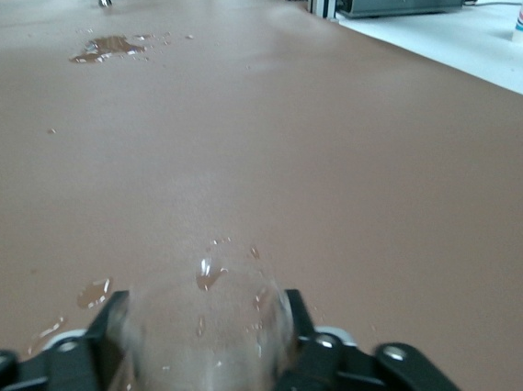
<question>Please tell me the depth of the cup at (202, 322) as seen from the camera.
A: 8.5 centimeters
B: 17.3 centimeters
C: 35.0 centimeters</question>
<answer>B</answer>
<question>on the wrist cam picture how far up or down is the cup at (202, 322) from where the fingers aim</question>
<answer>down: 1.5 centimeters</answer>
<question>lateral delta fingertips to the cup at (202, 322)</question>
<answer>left: 0.3 centimeters</answer>
